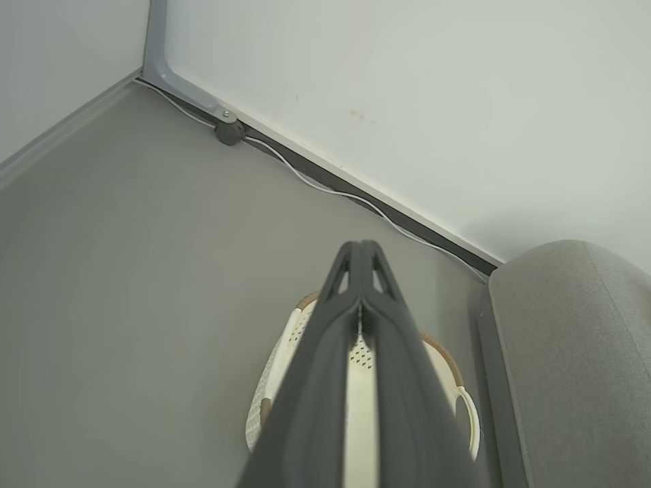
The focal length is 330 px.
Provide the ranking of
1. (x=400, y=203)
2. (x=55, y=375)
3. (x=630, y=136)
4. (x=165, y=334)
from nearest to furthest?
(x=55, y=375) → (x=165, y=334) → (x=630, y=136) → (x=400, y=203)

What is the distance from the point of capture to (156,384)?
430mm

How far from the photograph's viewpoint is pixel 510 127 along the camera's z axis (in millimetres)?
618

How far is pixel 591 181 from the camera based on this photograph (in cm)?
64.7

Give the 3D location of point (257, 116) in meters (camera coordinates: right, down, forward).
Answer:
(-0.147, -0.278, 0.726)

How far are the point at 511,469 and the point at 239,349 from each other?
487 millimetres

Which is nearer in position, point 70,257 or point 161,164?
point 70,257

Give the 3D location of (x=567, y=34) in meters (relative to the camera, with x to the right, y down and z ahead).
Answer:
(0.389, -0.338, 0.484)

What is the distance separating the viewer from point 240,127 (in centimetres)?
71.9

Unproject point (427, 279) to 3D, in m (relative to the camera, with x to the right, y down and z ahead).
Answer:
(0.251, 0.087, 0.801)

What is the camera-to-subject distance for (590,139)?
0.590 m

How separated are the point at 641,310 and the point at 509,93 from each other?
432mm

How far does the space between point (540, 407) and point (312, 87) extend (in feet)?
2.295

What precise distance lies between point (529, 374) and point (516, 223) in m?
0.376

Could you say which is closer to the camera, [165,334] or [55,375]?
[55,375]

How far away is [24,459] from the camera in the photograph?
336mm

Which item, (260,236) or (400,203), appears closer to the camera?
(260,236)

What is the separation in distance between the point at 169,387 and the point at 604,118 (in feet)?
2.724

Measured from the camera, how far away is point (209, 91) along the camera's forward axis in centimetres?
69.4

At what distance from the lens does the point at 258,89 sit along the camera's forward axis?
67.5cm

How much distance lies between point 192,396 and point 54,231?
0.285 metres

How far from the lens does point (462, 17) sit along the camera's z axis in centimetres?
50.8

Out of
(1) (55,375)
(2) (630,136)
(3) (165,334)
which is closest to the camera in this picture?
(1) (55,375)
